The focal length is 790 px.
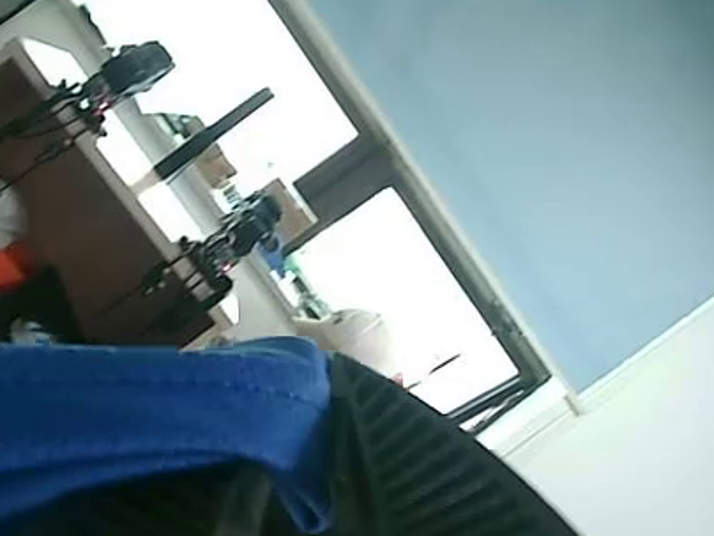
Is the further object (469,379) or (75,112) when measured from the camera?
(469,379)

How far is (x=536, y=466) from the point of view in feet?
8.365

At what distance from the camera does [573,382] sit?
246.4cm

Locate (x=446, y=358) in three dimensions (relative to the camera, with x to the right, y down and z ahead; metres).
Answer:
(0.303, 0.306, 2.709)

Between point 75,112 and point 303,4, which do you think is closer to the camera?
point 75,112

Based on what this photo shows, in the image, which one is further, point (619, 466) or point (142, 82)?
point (619, 466)

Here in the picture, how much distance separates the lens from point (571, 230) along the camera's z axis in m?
2.392

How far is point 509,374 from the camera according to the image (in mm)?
2718

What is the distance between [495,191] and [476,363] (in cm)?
64.7

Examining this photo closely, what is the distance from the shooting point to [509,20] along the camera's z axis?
2285 millimetres

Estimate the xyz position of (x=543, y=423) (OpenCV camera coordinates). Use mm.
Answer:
(594, 495, 2548)

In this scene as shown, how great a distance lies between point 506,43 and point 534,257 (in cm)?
63.7

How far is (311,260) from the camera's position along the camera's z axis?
2.663 m

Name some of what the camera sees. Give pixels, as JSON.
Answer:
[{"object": "window", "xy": [204, 57]}]

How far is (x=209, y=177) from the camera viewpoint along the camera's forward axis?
2.400m

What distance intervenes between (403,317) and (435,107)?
73.9 centimetres

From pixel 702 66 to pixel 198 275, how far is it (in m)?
1.717

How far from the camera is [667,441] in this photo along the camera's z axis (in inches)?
100.14
